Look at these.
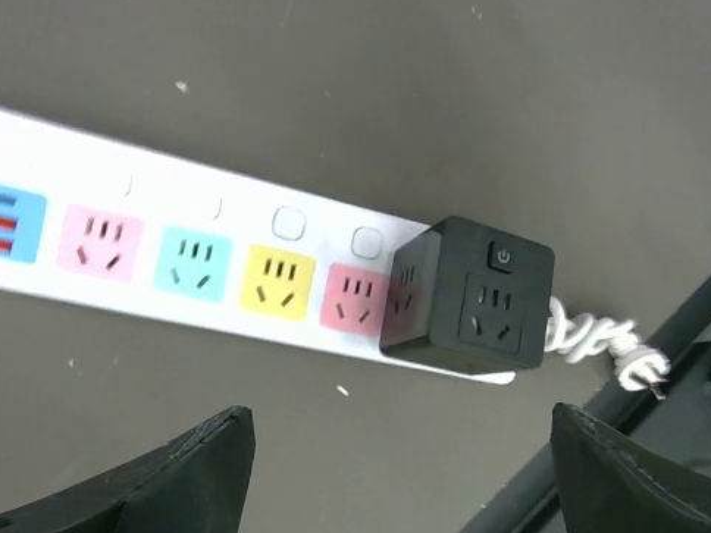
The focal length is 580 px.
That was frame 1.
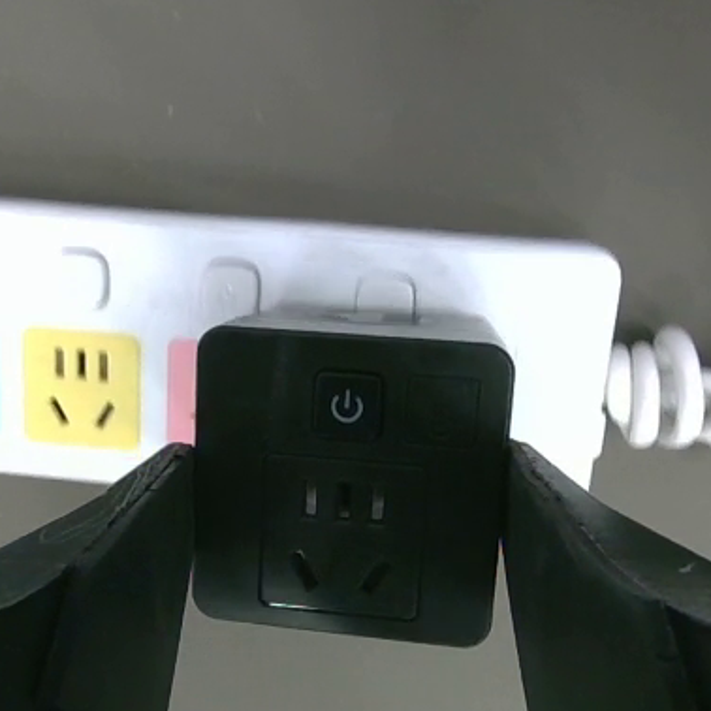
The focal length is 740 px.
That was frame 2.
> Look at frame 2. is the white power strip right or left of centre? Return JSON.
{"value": "left"}
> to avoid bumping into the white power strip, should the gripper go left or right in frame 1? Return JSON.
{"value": "right"}
